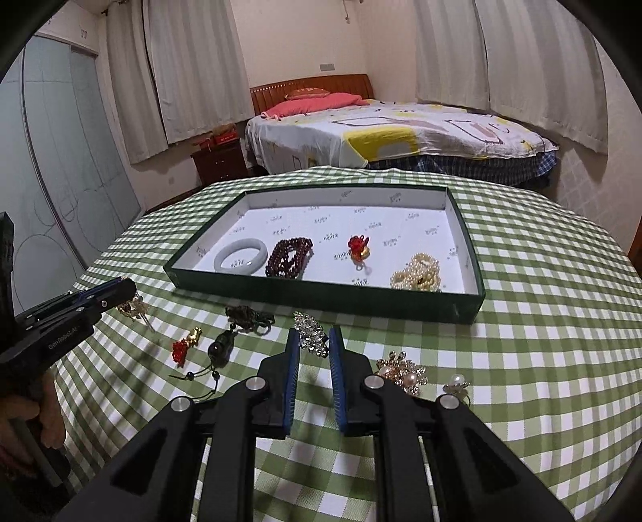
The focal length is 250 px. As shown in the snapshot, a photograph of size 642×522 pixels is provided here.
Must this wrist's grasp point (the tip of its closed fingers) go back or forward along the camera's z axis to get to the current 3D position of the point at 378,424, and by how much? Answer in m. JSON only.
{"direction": "back", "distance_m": 0.069}

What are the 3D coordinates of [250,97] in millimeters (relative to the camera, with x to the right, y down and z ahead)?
(-599, -1709, 1856)

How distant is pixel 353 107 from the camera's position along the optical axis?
1740 mm

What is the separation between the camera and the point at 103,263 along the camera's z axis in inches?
16.02

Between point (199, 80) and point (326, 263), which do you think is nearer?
point (326, 263)

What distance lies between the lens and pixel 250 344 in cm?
19.8

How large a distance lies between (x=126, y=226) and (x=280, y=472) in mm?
2335

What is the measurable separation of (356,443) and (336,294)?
0.112m

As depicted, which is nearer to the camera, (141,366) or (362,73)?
(141,366)

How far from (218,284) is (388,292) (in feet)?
0.533

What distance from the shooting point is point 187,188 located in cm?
225.2

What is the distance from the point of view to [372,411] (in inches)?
2.57

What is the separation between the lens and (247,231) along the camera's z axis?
0.349 metres

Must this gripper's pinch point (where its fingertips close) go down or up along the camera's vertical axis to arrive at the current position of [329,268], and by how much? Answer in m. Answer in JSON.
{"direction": "up", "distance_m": 0.044}

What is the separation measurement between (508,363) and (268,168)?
171.7cm

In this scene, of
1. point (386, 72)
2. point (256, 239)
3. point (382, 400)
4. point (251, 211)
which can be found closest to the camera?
point (382, 400)

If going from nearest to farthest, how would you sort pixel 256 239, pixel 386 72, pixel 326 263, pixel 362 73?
pixel 326 263 → pixel 256 239 → pixel 386 72 → pixel 362 73

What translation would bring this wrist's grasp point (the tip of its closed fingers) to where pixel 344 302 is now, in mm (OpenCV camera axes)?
(24, -15, 66)

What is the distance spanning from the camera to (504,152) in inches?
26.18

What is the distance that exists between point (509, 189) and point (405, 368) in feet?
1.674

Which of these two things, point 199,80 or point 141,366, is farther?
point 199,80

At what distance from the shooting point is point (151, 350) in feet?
0.673

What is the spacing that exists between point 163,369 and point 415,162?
0.706 meters

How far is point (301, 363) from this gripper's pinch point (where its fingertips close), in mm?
57

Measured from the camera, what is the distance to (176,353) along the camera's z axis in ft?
0.612

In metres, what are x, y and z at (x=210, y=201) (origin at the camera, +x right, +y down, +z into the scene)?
(-0.229, -0.165, 0.502)

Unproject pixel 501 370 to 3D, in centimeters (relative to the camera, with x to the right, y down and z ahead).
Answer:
(14.0, 7.0, 13.3)
